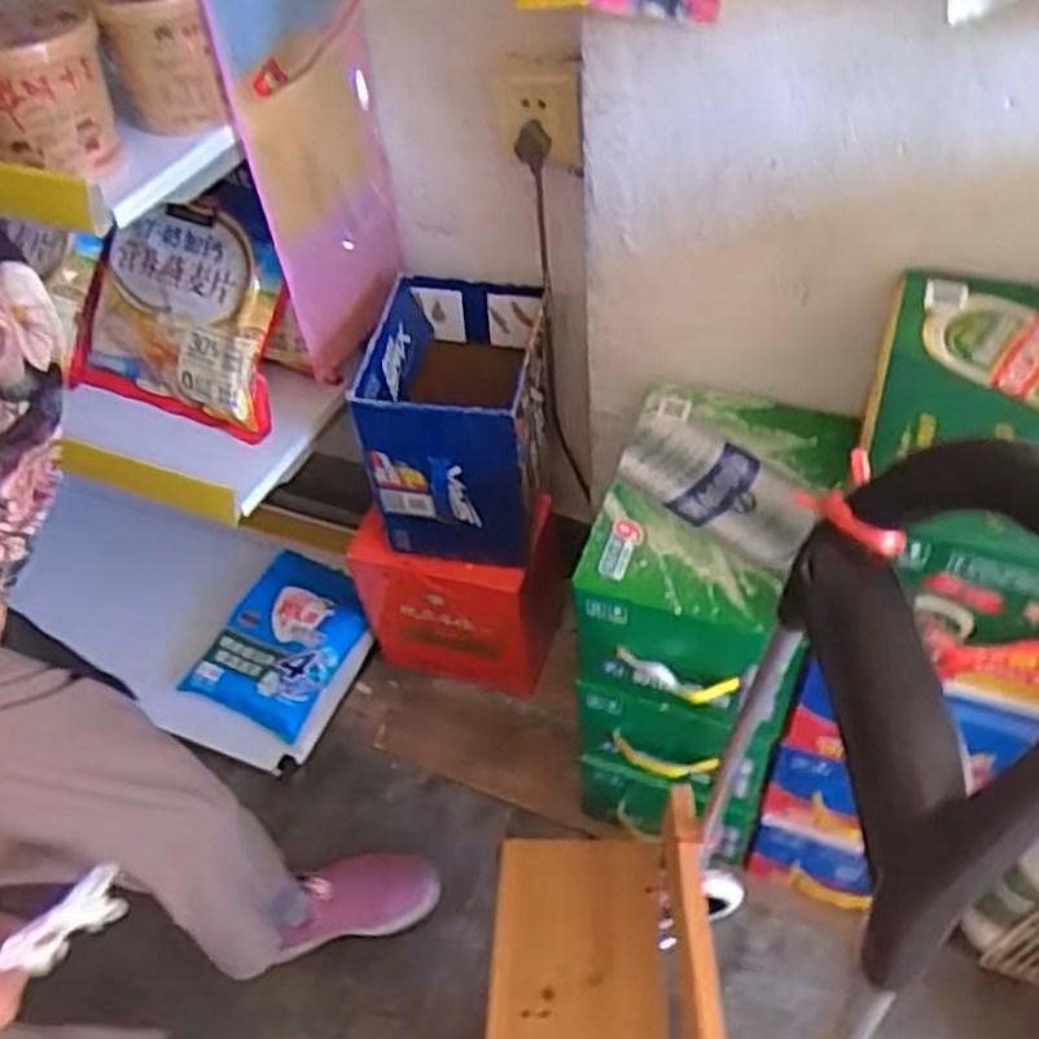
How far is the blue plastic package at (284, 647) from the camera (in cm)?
136.2
